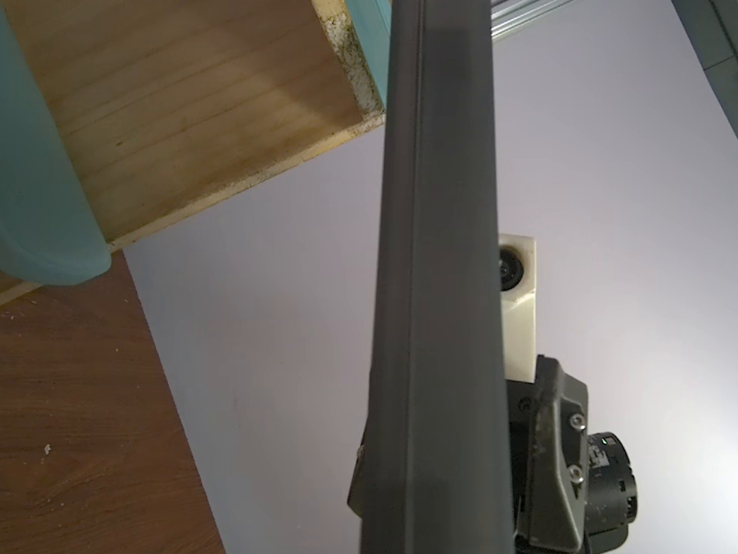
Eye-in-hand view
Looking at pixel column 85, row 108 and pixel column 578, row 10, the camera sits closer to pixel column 85, row 108.
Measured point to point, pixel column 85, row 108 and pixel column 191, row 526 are 498 mm apart.
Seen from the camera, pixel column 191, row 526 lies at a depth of 650 mm.
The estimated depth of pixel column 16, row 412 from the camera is 519 mm.
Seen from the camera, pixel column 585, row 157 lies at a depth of 719 mm.
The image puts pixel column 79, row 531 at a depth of 507 mm.
